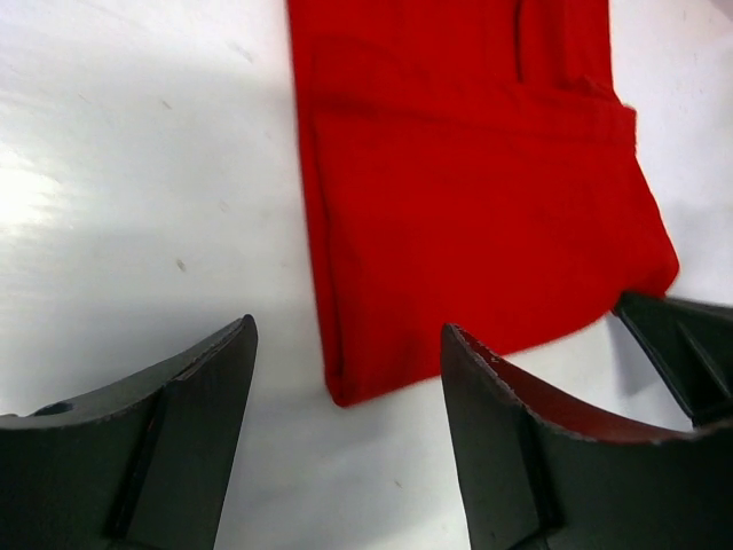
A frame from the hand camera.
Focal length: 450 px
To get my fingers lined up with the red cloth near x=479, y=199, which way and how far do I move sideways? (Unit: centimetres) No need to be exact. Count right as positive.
+6
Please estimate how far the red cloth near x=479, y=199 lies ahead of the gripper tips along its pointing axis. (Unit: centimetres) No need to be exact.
9
